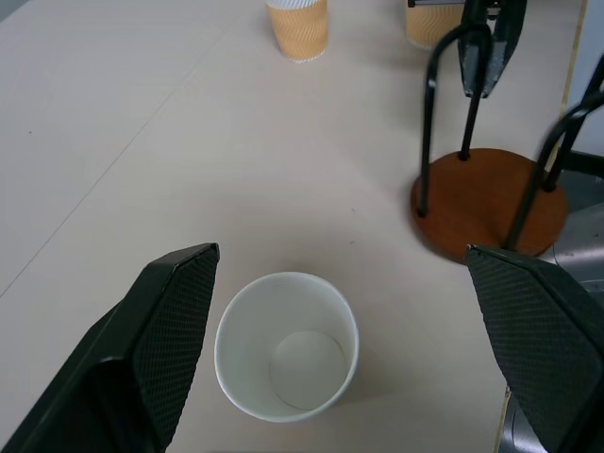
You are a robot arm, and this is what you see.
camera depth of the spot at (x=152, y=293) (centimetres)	6.9
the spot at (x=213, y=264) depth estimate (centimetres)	10.1
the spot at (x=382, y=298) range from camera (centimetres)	27.7
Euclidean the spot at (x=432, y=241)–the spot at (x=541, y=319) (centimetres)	21.6
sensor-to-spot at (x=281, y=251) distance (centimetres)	31.0
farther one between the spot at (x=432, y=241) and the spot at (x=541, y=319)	spot at (x=432, y=241)
